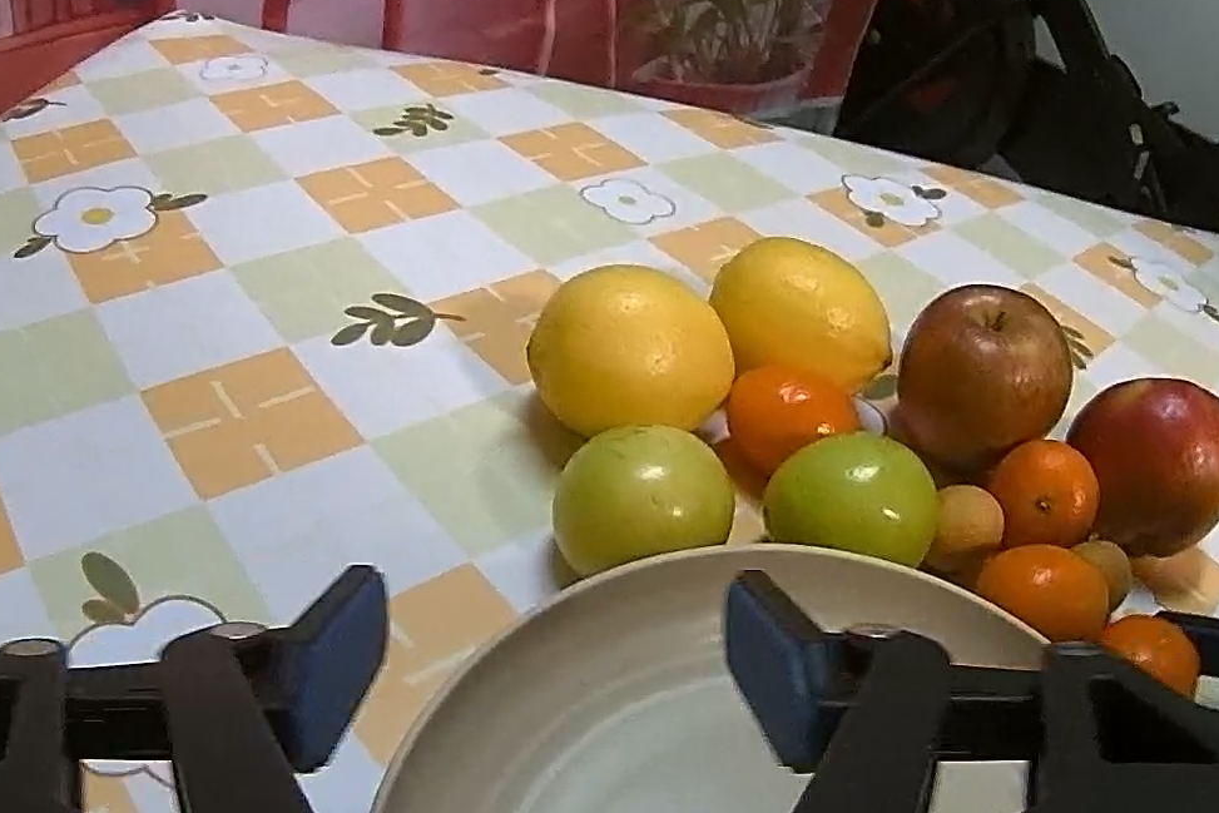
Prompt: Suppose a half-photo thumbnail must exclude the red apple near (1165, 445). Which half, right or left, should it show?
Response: left

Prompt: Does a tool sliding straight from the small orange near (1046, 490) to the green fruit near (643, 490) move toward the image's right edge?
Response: no

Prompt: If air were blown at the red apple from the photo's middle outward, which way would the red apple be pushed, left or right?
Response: right

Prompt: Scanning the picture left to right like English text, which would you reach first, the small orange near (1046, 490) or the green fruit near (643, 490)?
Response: the green fruit

